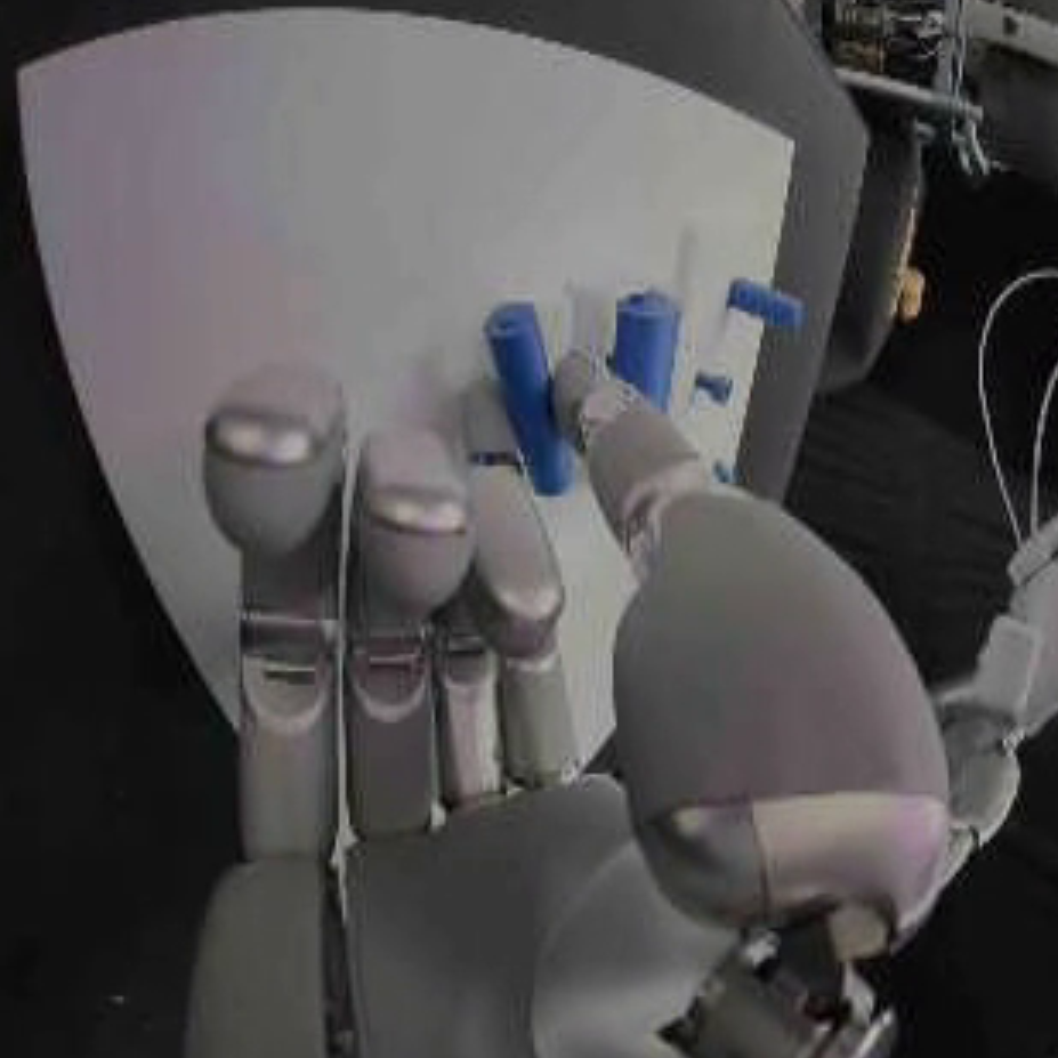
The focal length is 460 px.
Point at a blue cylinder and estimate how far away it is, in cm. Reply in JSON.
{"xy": [511, 330], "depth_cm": 11.9}
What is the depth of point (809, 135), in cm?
29.2
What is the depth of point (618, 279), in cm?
16.8
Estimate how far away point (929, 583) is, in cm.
135.7
